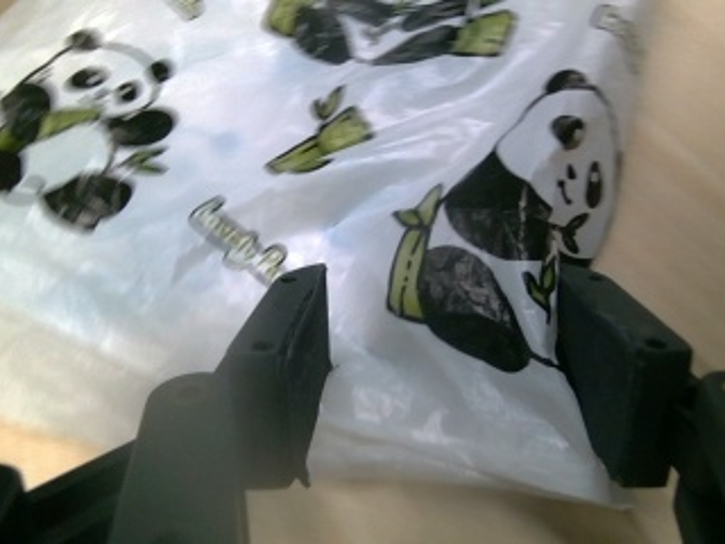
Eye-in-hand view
Given 21 centimetres, is the spot at pixel (123, 257) nearer the camera than that? Write 1 for yes and 0 for no.
1
Given 5.2 centimetres, is the spot at pixel (585, 196) nearer the camera than that? Write 1 for yes and 0 for no.
0
Given 29 centimetres, is the spot at pixel (148, 182) nearer the camera than that? Write 1 for yes and 0 for no.
1
Given 20 centimetres, is the spot at pixel (547, 302) nearer the camera than that? Write 1 for yes and 0 for no.
1
Given 4.9 centimetres, is the spot at pixel (168, 334) nearer the camera than that? Write 1 for yes and 0 for no.
0
Given 20 centimetres, is the spot at pixel (583, 420) nearer the camera than that? Write 1 for yes and 0 for no.
1
